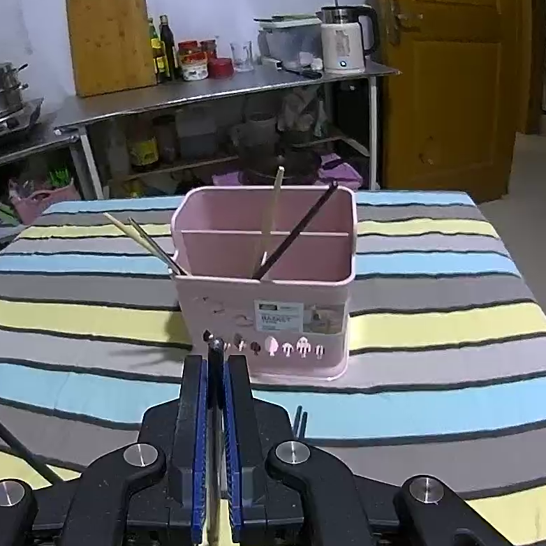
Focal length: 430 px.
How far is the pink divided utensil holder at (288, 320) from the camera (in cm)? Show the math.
Real size ≈ 13.6 cm
Edges: (175, 281), (350, 283)
Size in pixels = √((350 − 175)² + (283 − 281)²) = 175 px
Depth = focal length × real size ÷ size in pixels = 430 × 13.6 ÷ 175 = 33.4 cm
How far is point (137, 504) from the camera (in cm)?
6.7
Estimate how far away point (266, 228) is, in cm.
36.9
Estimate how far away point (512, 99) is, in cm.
158.4
